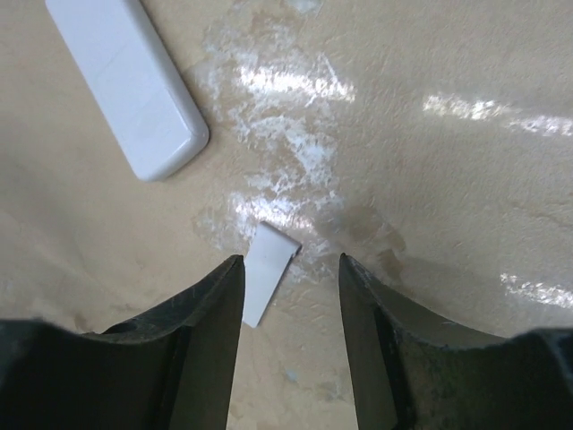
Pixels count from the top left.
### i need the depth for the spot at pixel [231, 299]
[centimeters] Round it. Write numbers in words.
twelve centimetres

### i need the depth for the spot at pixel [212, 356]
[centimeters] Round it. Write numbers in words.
nine centimetres

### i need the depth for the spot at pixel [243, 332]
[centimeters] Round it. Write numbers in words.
twenty-two centimetres

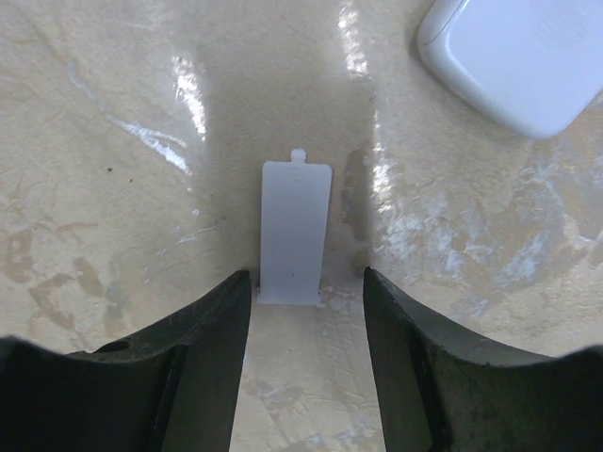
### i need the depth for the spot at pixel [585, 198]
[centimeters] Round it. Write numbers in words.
fourteen centimetres

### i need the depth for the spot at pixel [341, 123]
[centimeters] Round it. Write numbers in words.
twelve centimetres

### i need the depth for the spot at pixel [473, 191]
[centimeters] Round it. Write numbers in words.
fourteen centimetres

